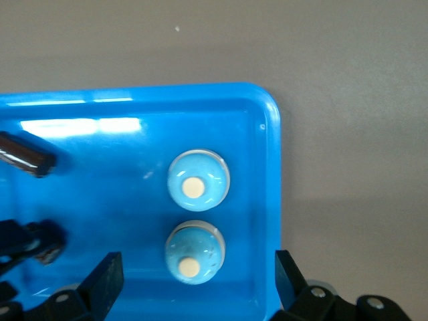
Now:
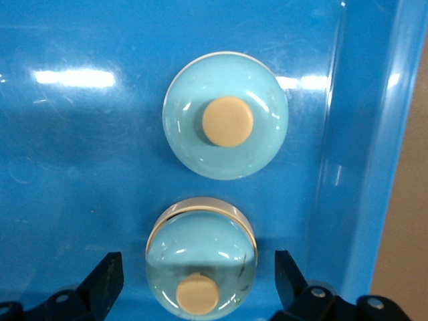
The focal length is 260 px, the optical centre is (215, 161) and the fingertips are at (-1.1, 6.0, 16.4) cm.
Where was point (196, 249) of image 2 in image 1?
[188, 245]
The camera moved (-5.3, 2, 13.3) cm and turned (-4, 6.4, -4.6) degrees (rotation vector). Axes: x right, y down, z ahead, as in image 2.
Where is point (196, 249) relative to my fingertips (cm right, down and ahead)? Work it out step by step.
Match in image 1: (188, 245)
Lens distortion: small
Without the rotation = (188, 245) rotated by (4, -6.4, 4.6) degrees = (153, 223)
Shift in x = 153 - 196 = -43 px
Pixels from centre = 153 - 215 = -62 px
Depth = (focal length * move right - pixels from centre * move ahead) / shift = (260 * (-5.3) - (-62) * 13.3) / (-43) = (-1378 - (-824.6)) / (-43) = -553.4 / (-43) = 12.9 cm
Right of the camera = (x - centre x) * depth / focal length = (196 - 215) * 12.9 / 260 = -0.9 cm
Down from the camera = (y - centre y) * depth / focal length = (249 - 161) * 12.9 / 260 = 4.4 cm
Offset = (right, down, depth) - fingertips = (-0.9, 4.4, 12.9) - (-1.1, 6.0, 16.4) = (0.2, -1.6, -3.5) cm
Is that point where the fingertips would close? no
